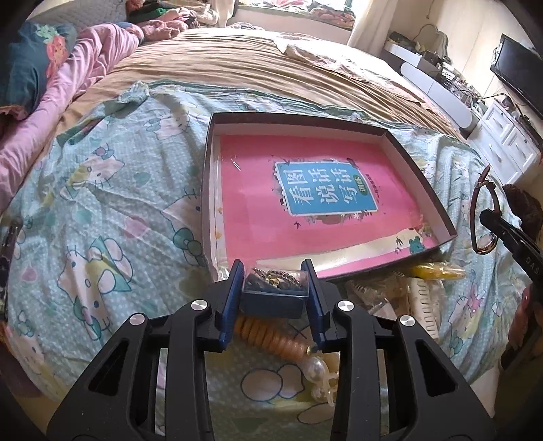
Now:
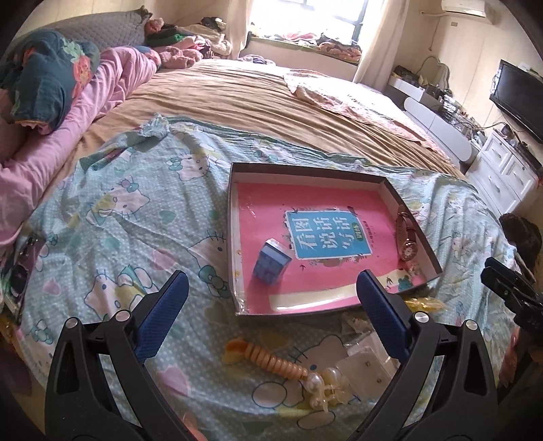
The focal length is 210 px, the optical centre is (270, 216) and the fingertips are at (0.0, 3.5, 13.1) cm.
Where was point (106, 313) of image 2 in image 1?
[76, 295]
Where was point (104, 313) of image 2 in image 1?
[75, 295]
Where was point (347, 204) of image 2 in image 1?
[345, 155]
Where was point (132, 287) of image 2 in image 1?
[100, 261]
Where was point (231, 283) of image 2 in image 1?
[209, 248]
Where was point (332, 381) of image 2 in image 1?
[337, 368]
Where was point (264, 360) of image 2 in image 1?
[258, 338]
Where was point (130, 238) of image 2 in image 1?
[102, 207]
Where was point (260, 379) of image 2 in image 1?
[249, 366]
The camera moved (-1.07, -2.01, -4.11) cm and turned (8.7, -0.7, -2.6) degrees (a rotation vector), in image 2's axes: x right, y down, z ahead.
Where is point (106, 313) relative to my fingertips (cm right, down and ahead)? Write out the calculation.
Same point in image 1: (76, 295)
Lens distortion: too large to triangulate
Estimated depth: about 15.5 cm
Right of the camera: about -17.8 cm
Down from the camera: about 10.5 cm
From the fingertips = (right, down, depth) - fingertips = (-17.8, 10.5, 15.5) - (0.0, 3.5, 13.1) = (-17.8, 7.0, 2.4) cm
Between the fingers? no
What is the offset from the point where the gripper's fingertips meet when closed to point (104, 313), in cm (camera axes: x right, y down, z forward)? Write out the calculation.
Same point in image 1: (75, 295)
Lens distortion: too large to triangulate
Estimated depth: about 15.4 cm
Right of the camera: about -18.0 cm
Down from the camera: about 10.5 cm
From the fingertips = (right, down, depth) - fingertips = (-18.0, 10.5, 15.4) - (0.0, 3.5, 13.1) = (-18.0, 7.0, 2.3) cm
Between the fingers? no
